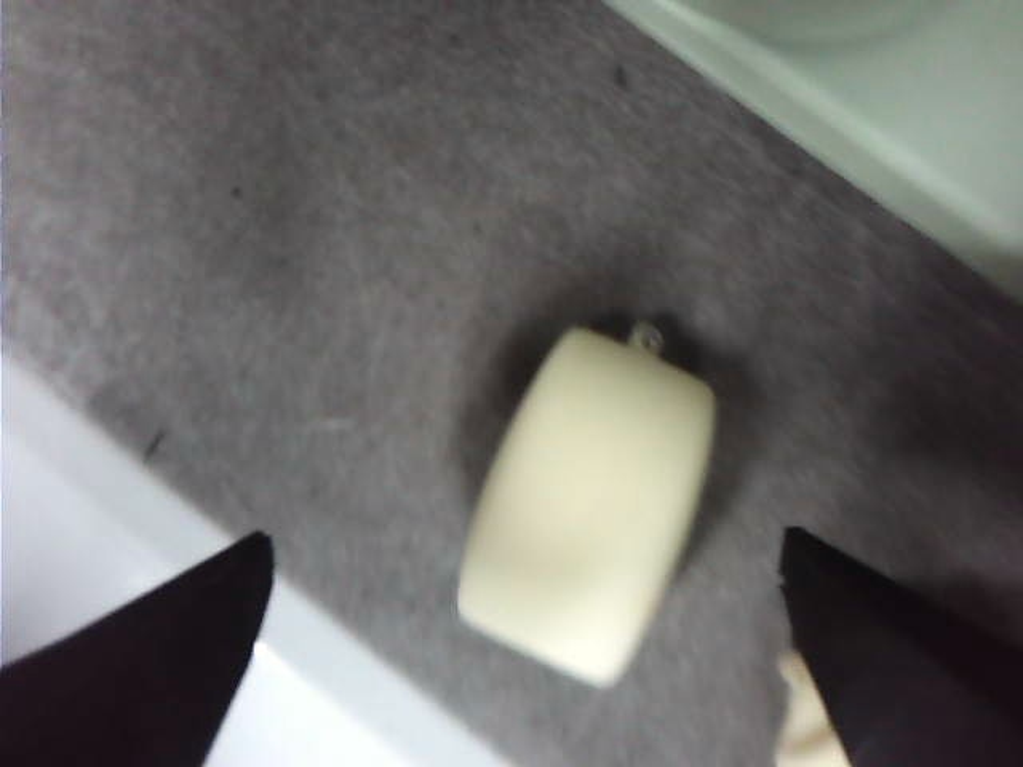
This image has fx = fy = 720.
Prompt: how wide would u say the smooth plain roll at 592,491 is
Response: The smooth plain roll at 592,491: about 3.5 cm.

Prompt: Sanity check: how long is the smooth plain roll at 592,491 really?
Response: That's around 6.0 cm.

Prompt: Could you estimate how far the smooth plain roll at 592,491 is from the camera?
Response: 12.2 cm, roughly.

